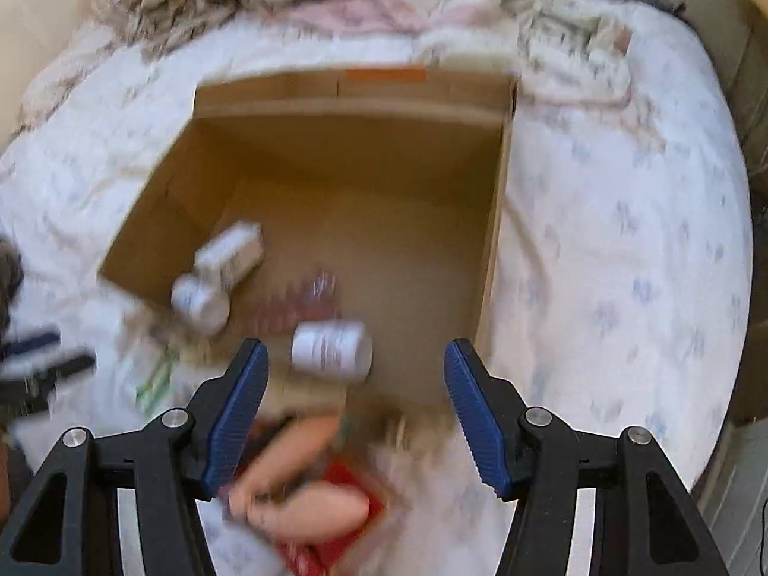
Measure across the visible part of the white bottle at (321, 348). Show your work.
Actual size ≈ 5.7 cm
Endpoints: (291, 346), (372, 353)
Apparent size = √((372 - 291)² + (353 - 346)²) = 81 px
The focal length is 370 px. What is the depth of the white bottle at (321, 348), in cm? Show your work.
Distance = focal length × actual size / apparent size = 370 × 5.7 / 81 = 26.0 cm
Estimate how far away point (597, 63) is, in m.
0.348
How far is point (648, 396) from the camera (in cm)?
19.1
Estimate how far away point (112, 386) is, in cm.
28.7
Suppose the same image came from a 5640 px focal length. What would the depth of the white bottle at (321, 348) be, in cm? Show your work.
Distance = focal length × actual size / apparent size = 5640 × 5.7 / 81 = 396.9 cm
